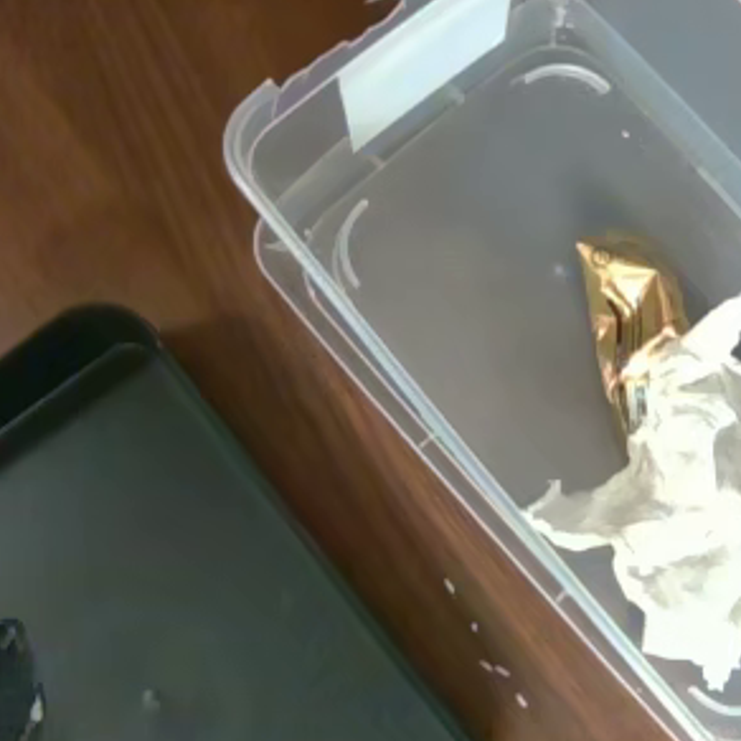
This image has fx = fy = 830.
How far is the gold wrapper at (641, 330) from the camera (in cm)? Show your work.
Actual span ≈ 3.9 cm
Edge pixels: (593, 340), (685, 321)
Span in pixels = √((685 − 593)² + (340 − 321)²) = 94 px
Distance from the camera = focal length × actual span / span in pixels = 830 × 3.9 / 94 = 34.4 cm
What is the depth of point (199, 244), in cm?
35.6
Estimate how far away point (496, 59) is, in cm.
36.4
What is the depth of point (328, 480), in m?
0.347
